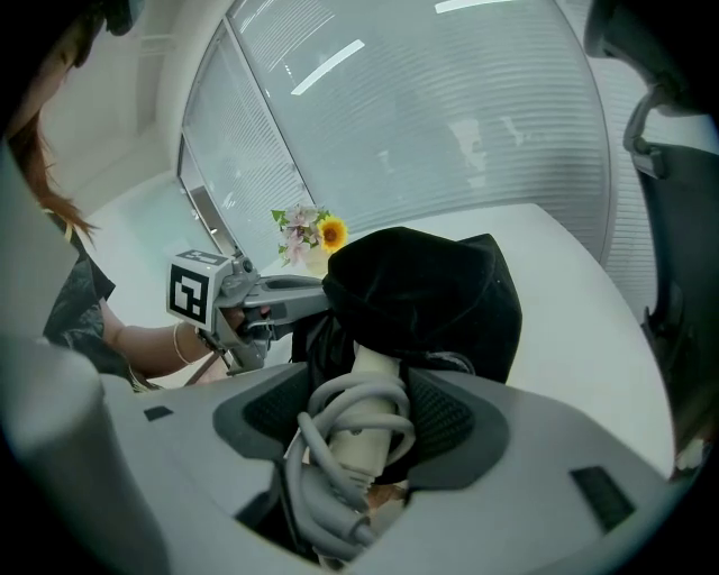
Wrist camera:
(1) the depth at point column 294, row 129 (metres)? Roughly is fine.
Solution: 0.53 metres or so.
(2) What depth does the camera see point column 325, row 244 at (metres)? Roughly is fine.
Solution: Roughly 0.39 metres from the viewpoint.
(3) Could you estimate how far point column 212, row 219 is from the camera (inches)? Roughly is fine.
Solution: The depth is 67 inches.
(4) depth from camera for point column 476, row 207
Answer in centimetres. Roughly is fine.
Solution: 44 centimetres or so.
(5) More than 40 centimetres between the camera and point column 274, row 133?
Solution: yes
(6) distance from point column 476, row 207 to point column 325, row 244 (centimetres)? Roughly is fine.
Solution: roughly 48 centimetres
